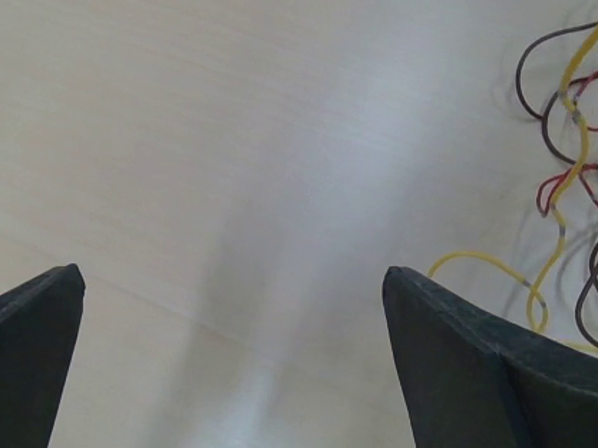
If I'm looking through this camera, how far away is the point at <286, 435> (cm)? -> I'd say 23.3 centimeters.
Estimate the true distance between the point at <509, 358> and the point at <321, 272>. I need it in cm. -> approx 16.0 centimeters
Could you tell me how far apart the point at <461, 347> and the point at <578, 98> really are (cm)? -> It comes to 19.6 centimeters.
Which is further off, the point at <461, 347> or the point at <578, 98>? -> Probably the point at <578, 98>.
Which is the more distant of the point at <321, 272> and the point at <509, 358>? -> The point at <321, 272> is more distant.
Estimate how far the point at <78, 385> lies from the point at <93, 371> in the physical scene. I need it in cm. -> 0.9 centimeters
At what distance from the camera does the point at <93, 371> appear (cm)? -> 24.2 centimeters.
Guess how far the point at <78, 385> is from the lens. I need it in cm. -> It's roughly 24.1 centimeters from the lens.
